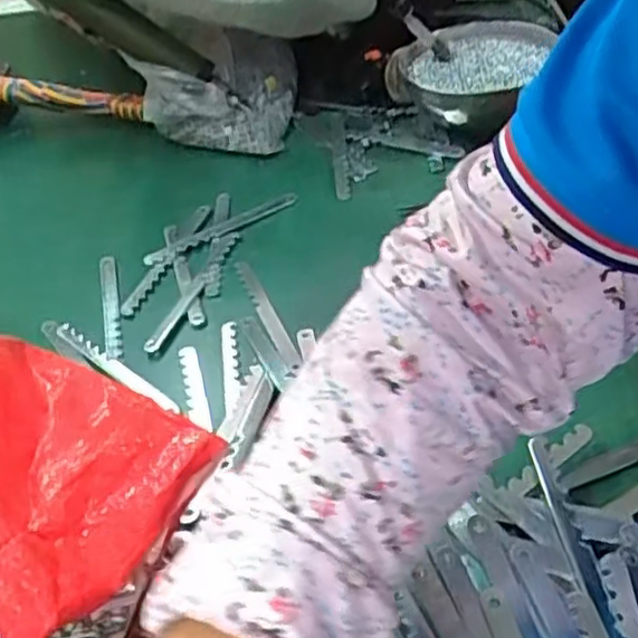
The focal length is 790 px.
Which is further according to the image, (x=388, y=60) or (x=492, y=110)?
(x=388, y=60)

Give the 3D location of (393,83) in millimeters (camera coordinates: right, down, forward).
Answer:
(74, -233, 772)

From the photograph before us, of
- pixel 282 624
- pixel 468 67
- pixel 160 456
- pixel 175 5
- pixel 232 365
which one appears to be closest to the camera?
pixel 282 624

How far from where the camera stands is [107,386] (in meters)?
0.431

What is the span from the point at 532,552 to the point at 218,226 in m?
0.396

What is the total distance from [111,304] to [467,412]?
39.7 centimetres

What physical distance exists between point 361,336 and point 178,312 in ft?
1.109

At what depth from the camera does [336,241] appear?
0.657 m

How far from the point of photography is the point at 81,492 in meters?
0.393

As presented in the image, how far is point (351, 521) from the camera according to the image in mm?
285

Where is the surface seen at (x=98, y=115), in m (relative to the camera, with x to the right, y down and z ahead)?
(-0.220, -0.204, 0.794)

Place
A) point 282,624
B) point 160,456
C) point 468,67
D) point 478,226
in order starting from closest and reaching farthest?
point 282,624 → point 478,226 → point 160,456 → point 468,67

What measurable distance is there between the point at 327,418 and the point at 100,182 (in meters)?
0.554

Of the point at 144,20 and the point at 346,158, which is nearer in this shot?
the point at 144,20

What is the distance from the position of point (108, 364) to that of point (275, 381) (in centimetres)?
13.1

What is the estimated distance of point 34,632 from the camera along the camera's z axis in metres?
0.344

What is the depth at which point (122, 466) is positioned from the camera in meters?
0.405

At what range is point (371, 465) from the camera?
11.40 inches

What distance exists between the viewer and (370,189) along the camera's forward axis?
69.6 centimetres

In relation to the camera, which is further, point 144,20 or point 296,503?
point 144,20

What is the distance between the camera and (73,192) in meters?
0.774

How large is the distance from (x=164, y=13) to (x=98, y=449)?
0.403 metres

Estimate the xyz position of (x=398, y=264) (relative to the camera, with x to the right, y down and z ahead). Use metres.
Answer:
(0.032, -0.022, 0.315)
